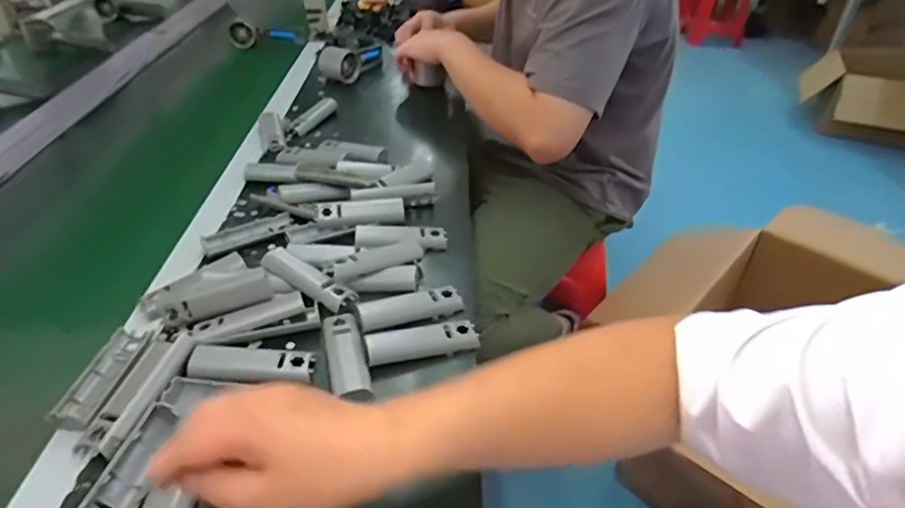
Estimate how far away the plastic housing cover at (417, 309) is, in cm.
53.7
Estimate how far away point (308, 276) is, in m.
0.548
